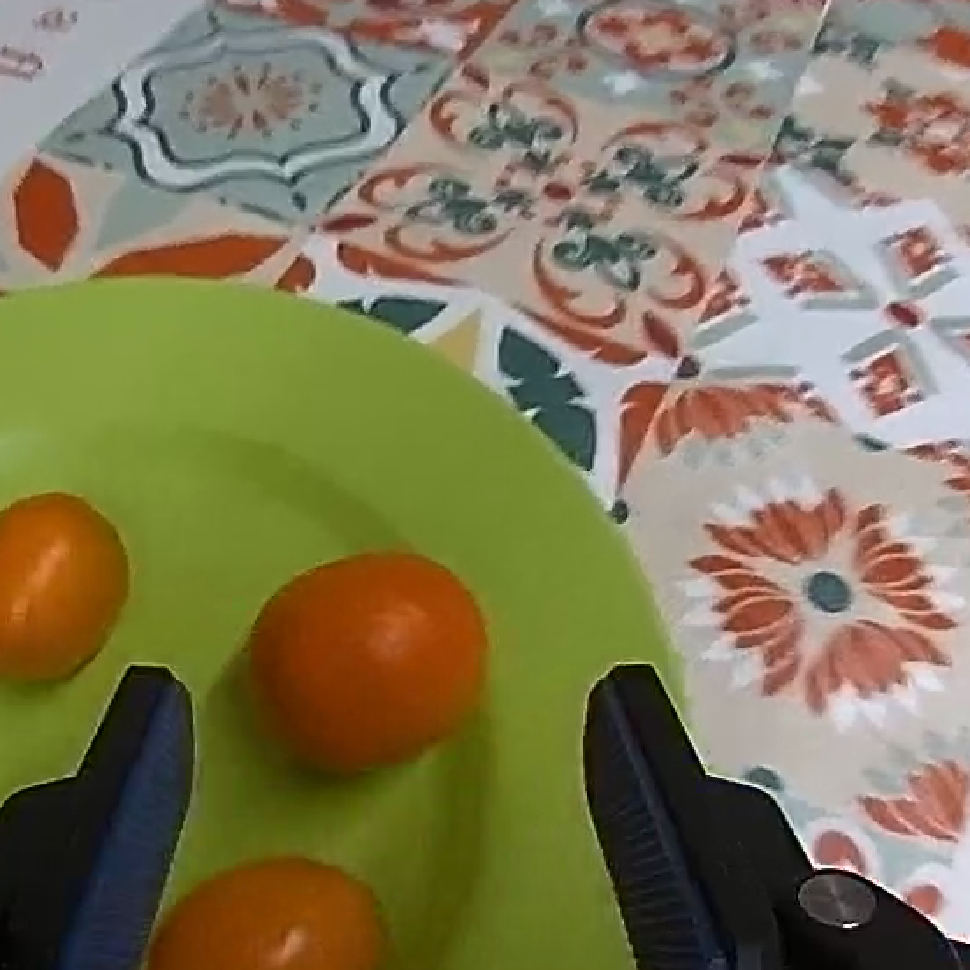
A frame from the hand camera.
The width of the bright orange mandarin at pixel (368, 652) is 3.9 centimeters.
The green plate at pixel (250, 438) sits 22.1 centimeters from the camera.
